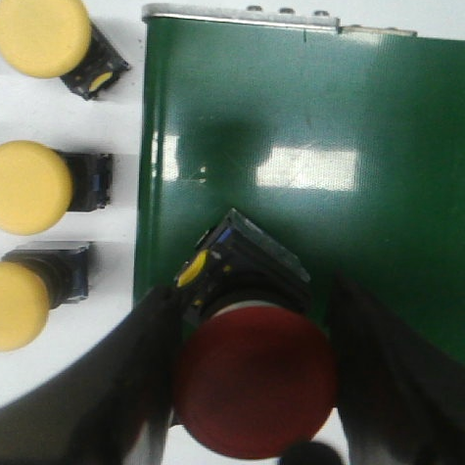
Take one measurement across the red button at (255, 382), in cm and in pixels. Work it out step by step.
Actual size ≈ 3.7 cm
Opposite edges: (174, 382), (336, 382)
Size in the image = 336 - 174 = 162 px
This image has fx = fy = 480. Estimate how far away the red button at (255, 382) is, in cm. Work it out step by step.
Depth = focal length · actual size / size in the image = 480 · 3.7 / 162 = 11.0 cm
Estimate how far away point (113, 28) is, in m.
0.261
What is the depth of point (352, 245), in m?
0.208
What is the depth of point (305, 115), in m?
0.201
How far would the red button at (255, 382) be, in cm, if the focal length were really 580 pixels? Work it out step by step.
Depth = focal length · actual size / size in the image = 580 · 3.7 / 162 = 13.2 cm
